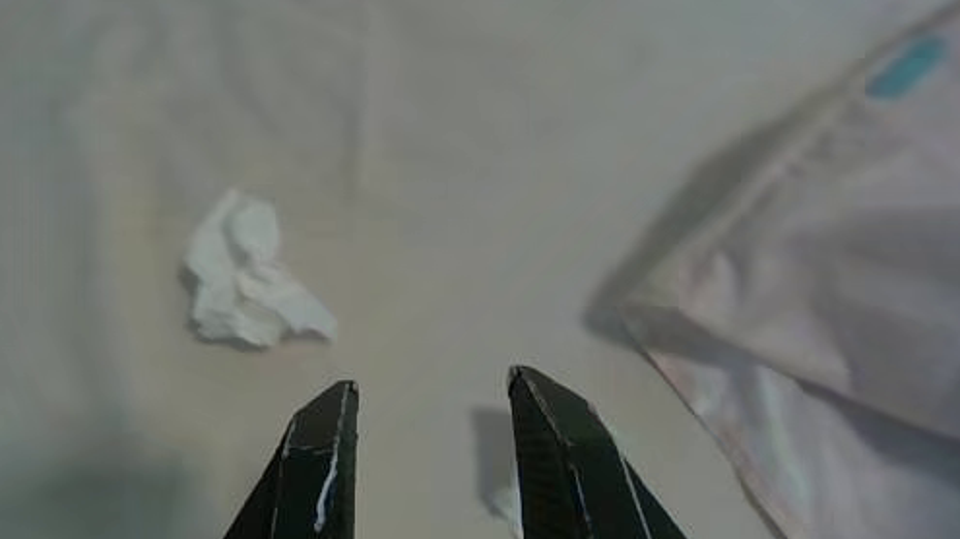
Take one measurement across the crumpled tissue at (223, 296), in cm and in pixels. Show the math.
True size ≈ 4.4 cm
Opposite edges: (188, 316), (281, 265)
Size in the image = √((281 - 188)² + (316 - 265)²) = 106 px
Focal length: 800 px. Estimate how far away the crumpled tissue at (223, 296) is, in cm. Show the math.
Distance from the camera = focal length × true size / size in the image = 800 × 4.4 / 106 = 33.2 cm
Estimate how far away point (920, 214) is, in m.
0.243
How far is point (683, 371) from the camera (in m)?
0.301
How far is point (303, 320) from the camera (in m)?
0.325
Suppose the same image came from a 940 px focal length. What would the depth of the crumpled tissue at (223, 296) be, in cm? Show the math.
Distance from the camera = focal length × true size / size in the image = 940 × 4.4 / 106 = 39.0 cm
